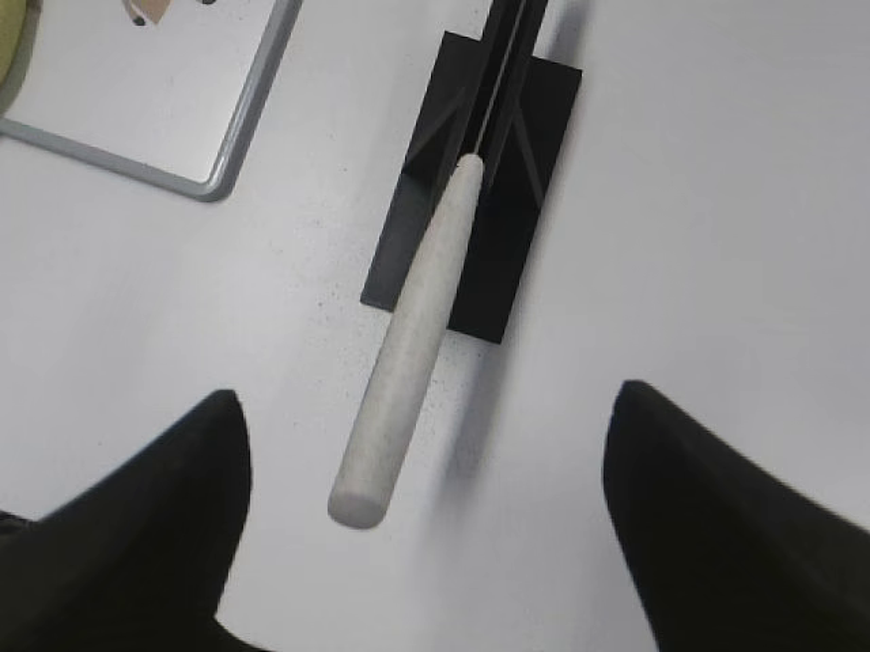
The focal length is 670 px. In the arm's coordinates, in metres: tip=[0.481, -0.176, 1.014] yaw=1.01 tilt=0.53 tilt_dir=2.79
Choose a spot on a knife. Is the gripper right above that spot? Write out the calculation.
Knife: pixel (403, 351)
Going straight down, the gripper lands at: (475, 388)
Offset right in the image ≈ -0.018 m
Offset up in the image ≈ 0.017 m
Image right, in the arm's axes = (cos(yaw), sin(yaw)) = (cos(1.01), sin(1.01)) = (0.532, 0.847)
Image up, in the arm's axes = (-sin(yaw), cos(yaw)) = (-0.847, 0.532)
Move = offset right × image right + offset up × image up = -0.018 × (0.532, 0.847) + 0.017 × (-0.847, 0.532) = (-0.024, -0.006) m
Goal = tip + move = (0.481, -0.176) + (-0.024, -0.006) = (0.457, -0.182) m
Distance to move = √((-0.024)² + (-0.006)²) = 0.025 m
Lined up (within 0.02 m)? 0.025 ≥ 0.02, so no
